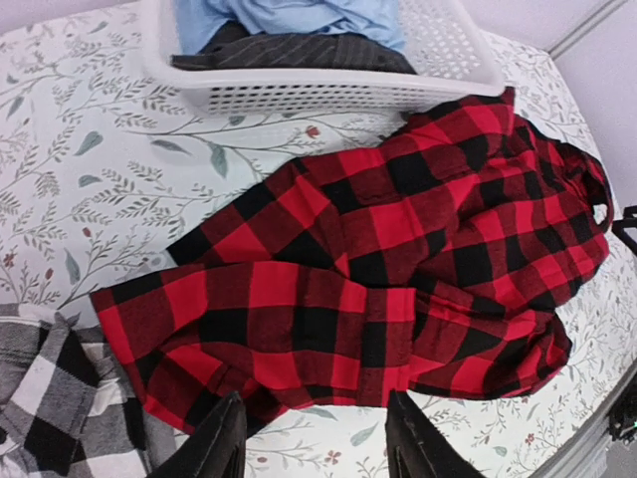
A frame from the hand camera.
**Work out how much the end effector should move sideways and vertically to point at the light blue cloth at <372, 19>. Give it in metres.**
0.057 metres right; 0.158 metres up

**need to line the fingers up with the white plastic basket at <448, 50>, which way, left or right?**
right

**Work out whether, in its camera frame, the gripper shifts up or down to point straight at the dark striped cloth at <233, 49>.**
up

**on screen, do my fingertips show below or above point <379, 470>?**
above

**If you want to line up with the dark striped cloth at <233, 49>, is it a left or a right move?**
left

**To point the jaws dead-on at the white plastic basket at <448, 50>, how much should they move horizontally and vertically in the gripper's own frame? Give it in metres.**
0.160 metres right; 0.139 metres up

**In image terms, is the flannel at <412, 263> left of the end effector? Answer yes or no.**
no

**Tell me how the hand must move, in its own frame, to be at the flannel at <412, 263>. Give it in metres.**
0.077 metres right; 0.048 metres down; 0.167 metres forward

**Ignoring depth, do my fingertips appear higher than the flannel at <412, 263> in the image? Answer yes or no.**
no

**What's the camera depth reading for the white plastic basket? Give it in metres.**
~0.349 metres

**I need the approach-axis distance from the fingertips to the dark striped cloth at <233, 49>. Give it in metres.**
~0.202 metres

